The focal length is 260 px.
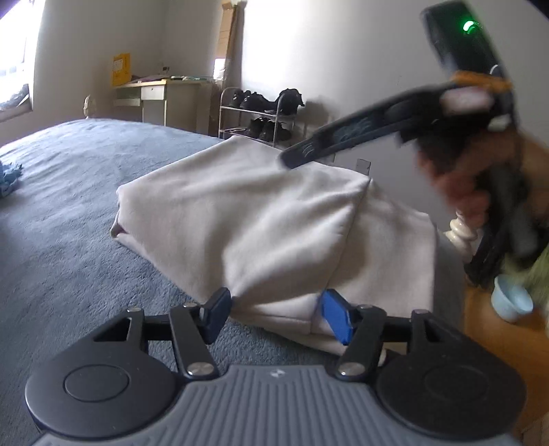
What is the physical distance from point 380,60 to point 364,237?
1.40 meters

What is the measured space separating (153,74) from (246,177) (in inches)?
86.86

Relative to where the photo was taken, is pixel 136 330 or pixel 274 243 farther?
pixel 274 243

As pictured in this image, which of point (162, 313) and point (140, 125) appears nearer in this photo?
point (162, 313)

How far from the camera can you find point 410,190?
1348 mm

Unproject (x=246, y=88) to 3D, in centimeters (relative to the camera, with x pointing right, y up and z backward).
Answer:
(-21.4, 100.8, -158.1)

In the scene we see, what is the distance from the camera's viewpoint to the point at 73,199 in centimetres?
30.1

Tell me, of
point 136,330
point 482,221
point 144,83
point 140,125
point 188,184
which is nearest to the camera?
point 136,330

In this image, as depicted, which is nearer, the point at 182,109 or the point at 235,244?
the point at 235,244

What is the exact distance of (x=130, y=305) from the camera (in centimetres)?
16.9

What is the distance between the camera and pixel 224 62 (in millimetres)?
1479

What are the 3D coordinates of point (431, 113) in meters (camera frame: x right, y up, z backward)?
(0.104, 0.080, -0.134)

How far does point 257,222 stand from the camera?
202 millimetres

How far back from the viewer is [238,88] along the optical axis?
5.225 feet

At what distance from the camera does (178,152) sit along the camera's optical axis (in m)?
0.54

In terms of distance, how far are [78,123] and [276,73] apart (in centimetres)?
122.5

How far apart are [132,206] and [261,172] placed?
0.14 m

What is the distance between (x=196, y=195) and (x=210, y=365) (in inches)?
6.92

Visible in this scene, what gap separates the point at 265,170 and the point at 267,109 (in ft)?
4.25

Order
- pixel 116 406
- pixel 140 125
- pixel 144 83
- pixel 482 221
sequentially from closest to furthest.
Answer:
pixel 116 406
pixel 482 221
pixel 140 125
pixel 144 83

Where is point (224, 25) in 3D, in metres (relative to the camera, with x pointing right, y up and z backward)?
(-0.371, 1.476, -1.339)

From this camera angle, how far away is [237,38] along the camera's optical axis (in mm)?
1419

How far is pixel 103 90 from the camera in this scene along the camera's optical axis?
1.49m
